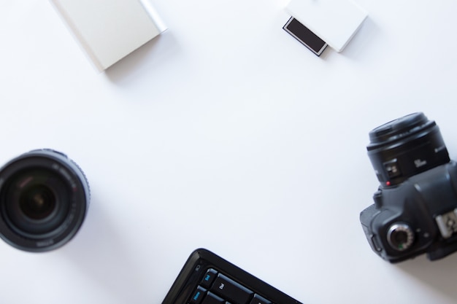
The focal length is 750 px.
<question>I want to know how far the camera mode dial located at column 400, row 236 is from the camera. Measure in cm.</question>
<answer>64.2 centimetres.</answer>
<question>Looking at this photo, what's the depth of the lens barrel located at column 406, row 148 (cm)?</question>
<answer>64.5 centimetres.</answer>
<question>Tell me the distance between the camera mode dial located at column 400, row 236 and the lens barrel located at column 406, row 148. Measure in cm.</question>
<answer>7.6 centimetres.</answer>
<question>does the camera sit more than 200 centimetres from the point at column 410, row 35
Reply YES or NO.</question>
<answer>NO.</answer>
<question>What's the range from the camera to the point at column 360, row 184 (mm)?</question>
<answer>726 millimetres.</answer>
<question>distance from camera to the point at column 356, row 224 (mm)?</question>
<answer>726 millimetres.</answer>
